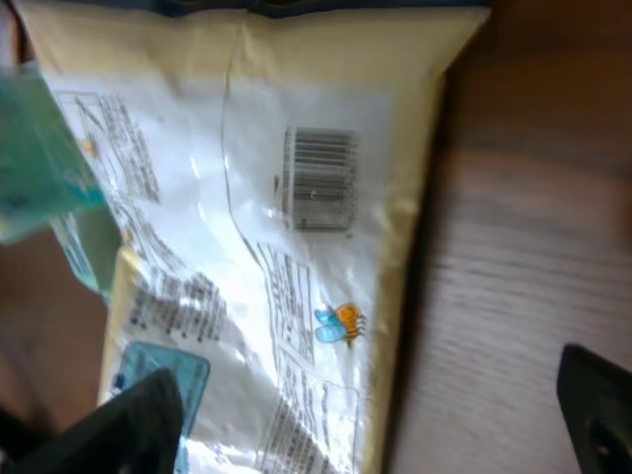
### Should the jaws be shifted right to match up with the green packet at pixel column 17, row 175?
no

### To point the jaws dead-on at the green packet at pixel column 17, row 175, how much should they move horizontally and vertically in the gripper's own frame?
left by 10.6 centimetres, up by 3.3 centimetres

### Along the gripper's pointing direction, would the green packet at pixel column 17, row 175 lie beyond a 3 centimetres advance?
yes

